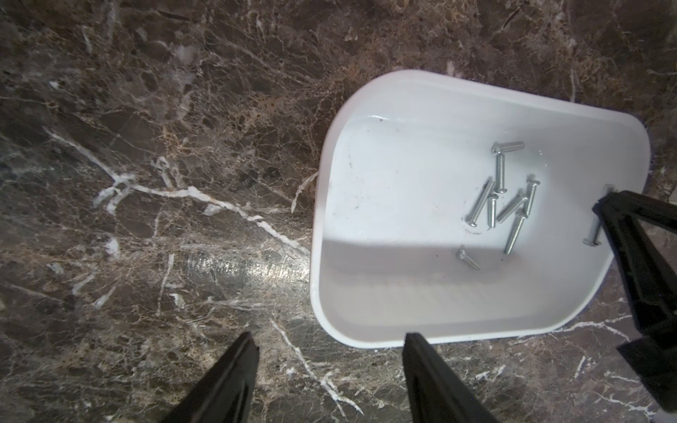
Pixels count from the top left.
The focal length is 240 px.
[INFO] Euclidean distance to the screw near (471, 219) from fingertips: 18.5 centimeters
